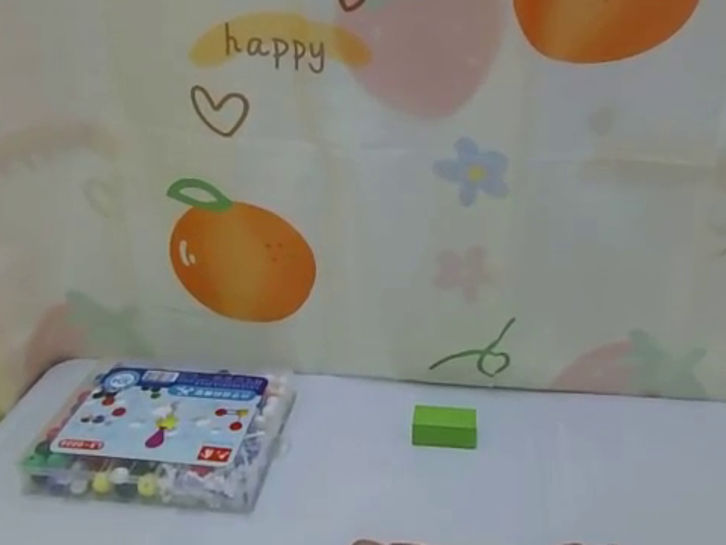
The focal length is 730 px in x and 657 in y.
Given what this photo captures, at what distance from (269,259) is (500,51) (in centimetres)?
32.1

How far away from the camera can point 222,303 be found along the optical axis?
2.581 ft

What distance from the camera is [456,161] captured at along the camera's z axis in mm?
646

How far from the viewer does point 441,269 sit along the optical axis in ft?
2.34

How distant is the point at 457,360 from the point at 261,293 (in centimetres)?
21.9

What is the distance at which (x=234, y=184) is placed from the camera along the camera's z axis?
69.8 cm

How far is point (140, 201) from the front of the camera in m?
0.75

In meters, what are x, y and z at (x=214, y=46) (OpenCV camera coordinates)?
(-0.129, -0.217, 0.621)

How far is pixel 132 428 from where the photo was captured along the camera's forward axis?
69.9 cm

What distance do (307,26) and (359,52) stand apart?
0.163 ft

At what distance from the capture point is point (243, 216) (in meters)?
0.72

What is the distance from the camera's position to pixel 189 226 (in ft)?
2.45

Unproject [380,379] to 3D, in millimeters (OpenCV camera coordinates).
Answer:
(20, 127, 810)

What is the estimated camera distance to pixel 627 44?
57.8 centimetres

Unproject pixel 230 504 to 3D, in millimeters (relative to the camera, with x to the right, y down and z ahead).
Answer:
(-112, 219, 660)

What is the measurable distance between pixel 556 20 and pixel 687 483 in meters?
0.47
